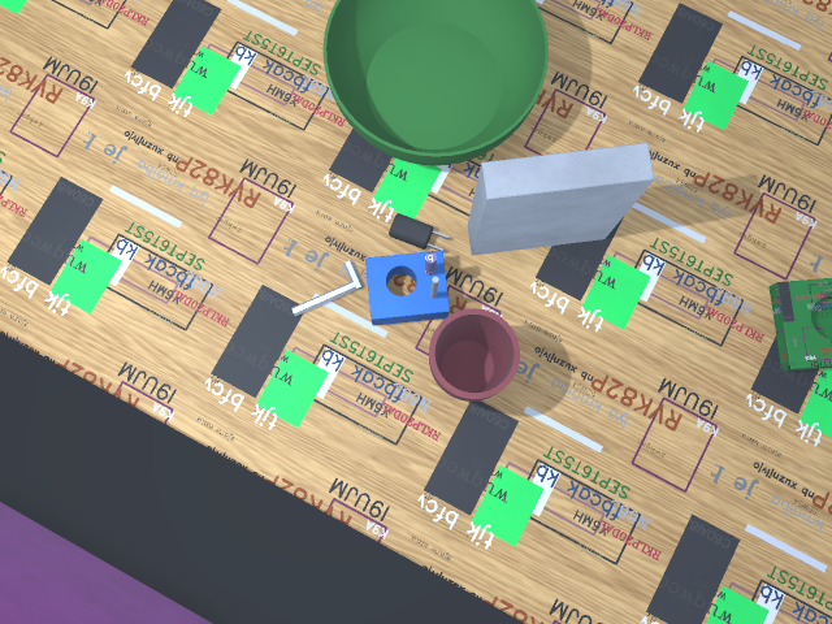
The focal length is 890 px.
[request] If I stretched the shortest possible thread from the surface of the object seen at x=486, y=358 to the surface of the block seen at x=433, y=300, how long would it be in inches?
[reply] Approximately 0.5 inches.
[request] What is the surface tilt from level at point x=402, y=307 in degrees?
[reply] Approximately 0 deg.
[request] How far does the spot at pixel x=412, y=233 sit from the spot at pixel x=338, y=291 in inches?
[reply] Approximately 3.3 inches.
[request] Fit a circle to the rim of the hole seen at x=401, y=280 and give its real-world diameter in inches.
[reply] Approximately 1.1 inches.
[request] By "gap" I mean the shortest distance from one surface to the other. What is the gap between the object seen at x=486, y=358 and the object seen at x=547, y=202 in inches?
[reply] Approximately 2.6 inches.
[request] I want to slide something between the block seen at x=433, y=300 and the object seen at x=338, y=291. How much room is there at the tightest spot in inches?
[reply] Approximately 0.2 inches.
